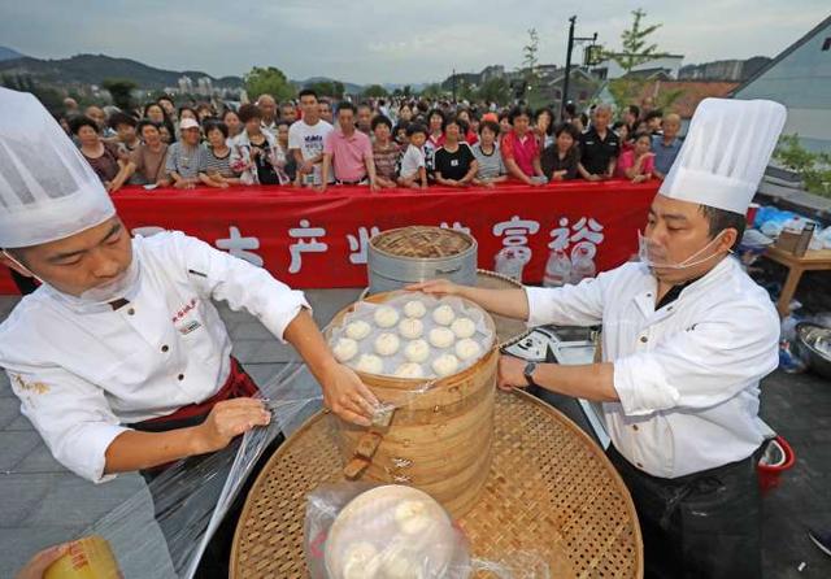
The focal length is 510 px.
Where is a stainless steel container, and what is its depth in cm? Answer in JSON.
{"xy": [420, 257], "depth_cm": 208.5}
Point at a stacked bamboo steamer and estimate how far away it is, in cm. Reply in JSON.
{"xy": [427, 427], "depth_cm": 108.5}
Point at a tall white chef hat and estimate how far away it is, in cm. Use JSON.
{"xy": [725, 153], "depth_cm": 128.1}
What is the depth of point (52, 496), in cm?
214.6
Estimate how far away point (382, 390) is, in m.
1.071
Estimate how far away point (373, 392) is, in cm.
109.0
